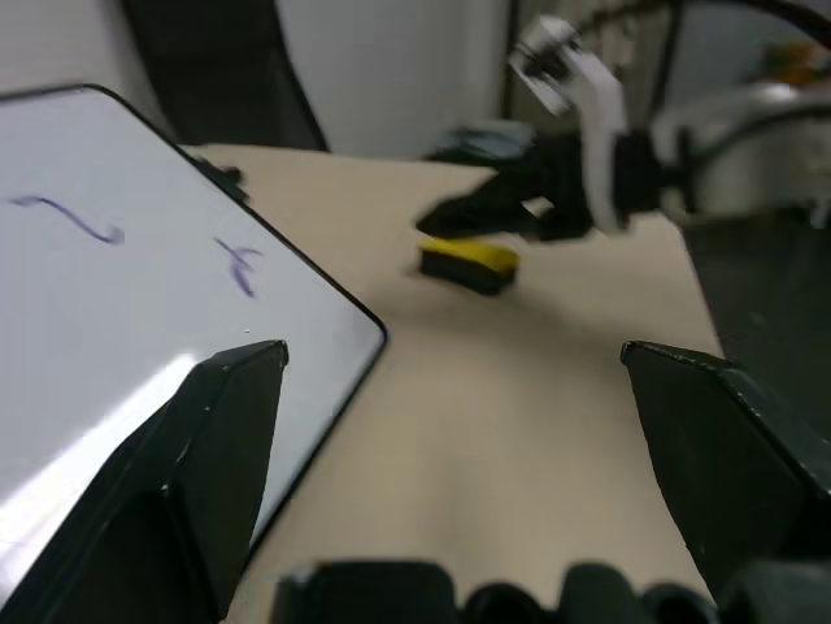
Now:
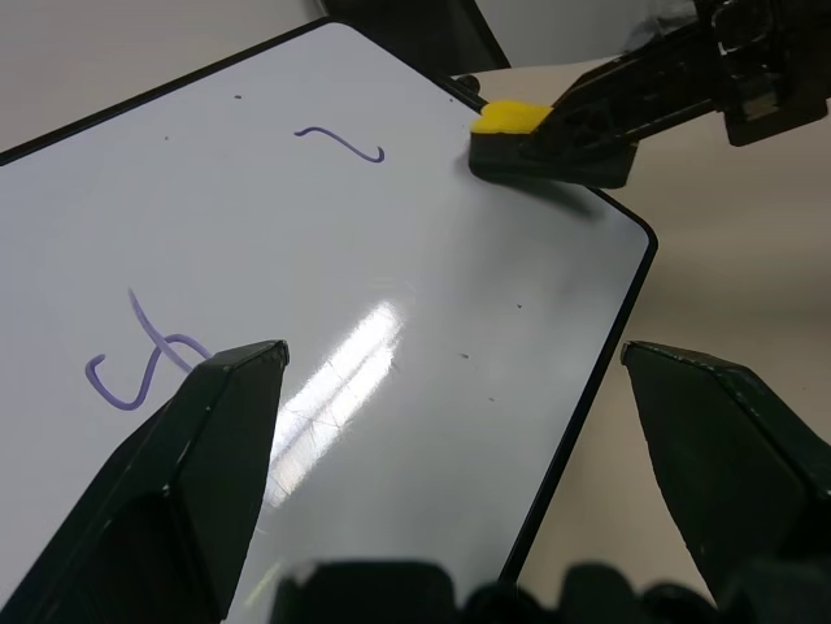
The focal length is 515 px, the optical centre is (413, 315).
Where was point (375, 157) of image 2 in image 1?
[108, 237]
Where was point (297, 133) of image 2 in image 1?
[16, 201]
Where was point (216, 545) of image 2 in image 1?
on the gripper
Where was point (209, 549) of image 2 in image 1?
on the gripper
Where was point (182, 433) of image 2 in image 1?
on the gripper
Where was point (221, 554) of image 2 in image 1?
on the gripper
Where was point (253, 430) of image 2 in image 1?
on the gripper
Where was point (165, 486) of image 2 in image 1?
on the gripper
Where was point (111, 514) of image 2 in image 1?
on the gripper
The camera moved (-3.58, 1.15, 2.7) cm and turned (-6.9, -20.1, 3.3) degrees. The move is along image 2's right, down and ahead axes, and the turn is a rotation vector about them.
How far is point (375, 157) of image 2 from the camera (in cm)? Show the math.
Match in image 1: (108, 237)
Lens distortion: small
With the camera's turn undone = (108, 237) rotated by (6.9, 20.1, -3.3) degrees = (308, 197)
Disparity in x = 308 - 375 = -67 px
Pixels from centre = 308 - 413 = -105 px
Depth = (focal length * move right - pixels from centre * move ahead) / disparity = (515 * (-3.58) - (-105) * 2.7) / (-67) = (-1843.7 - (-283.5)) / (-67) = -1560.2 / (-67) = 23.3 cm
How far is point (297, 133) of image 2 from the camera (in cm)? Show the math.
Match in image 1: (16, 201)
Lens distortion: small
With the camera's turn undone = (16, 201) rotated by (6.9, 20.1, -3.3) degrees = (237, 175)
Disparity in x = 237 - 297 = -60 px
Pixels from centre = 237 - 413 = -176 px
Depth = (focal length * move right - pixels from centre * move ahead) / disparity = (515 * (-3.58) - (-176) * 2.7) / (-60) = (-1843.7 - (-475.2)) / (-60) = -1368.5 / (-60) = 22.8 cm
